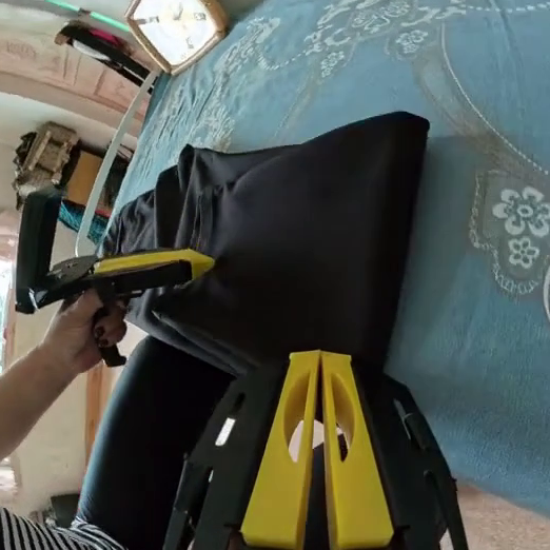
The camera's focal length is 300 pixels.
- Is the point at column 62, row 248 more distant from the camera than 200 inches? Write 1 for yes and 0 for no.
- 0
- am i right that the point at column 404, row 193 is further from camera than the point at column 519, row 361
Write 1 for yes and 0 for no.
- 1
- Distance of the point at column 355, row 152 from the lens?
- Looks like 10.0 inches.
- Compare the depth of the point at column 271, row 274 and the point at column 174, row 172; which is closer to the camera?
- The point at column 271, row 274 is closer.
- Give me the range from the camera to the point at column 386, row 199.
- About 8.8 inches.
